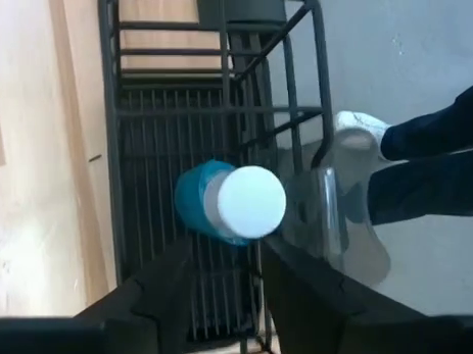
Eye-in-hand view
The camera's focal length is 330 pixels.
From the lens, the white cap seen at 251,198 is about 0.10 m away.
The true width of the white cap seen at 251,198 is 0.02 m.
